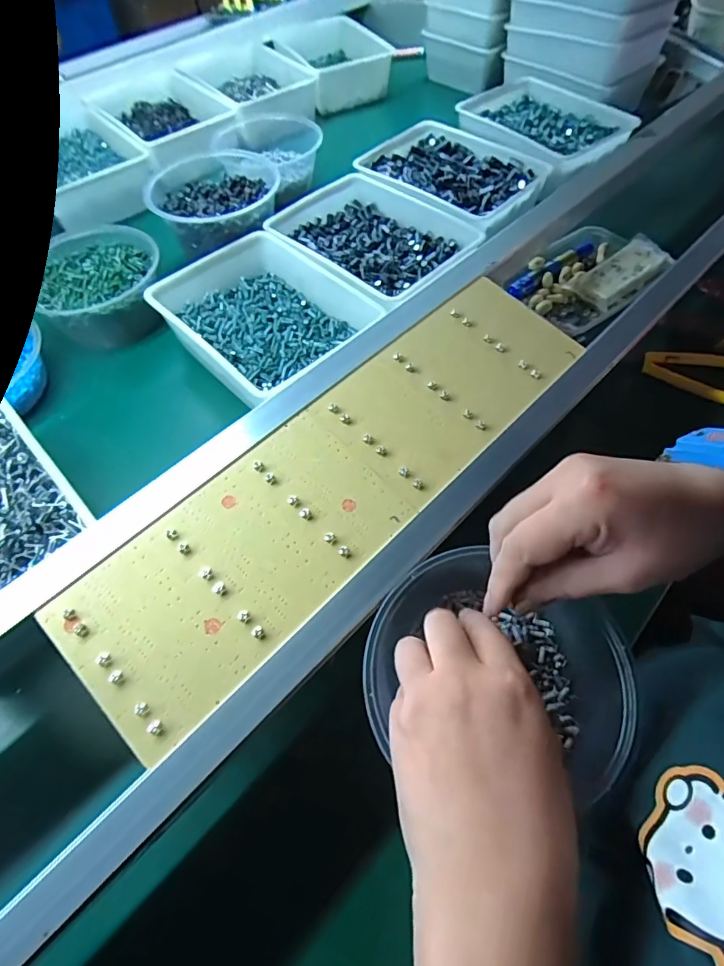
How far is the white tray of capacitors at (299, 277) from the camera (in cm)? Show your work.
Endpoints: (144, 294), (384, 313)
Physical span ≈ 23.1 cm
Span in the image = √((384 - 144)² + (313 - 294)²) = 241 px
Focal length ≈ 480 px
Depth = focal length · physical span / span in the image = 480 · 23.1 / 241 = 46.0 cm
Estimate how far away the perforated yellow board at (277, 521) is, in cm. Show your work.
Endpoints: (89, 694), (550, 324)
Physical span ≈ 40.3 cm
Span in the image = √((550 - 89)² + (694 - 324)²) = 591 px
Depth = focal length · physical span / span in the image = 480 · 40.3 / 591 = 32.7 cm
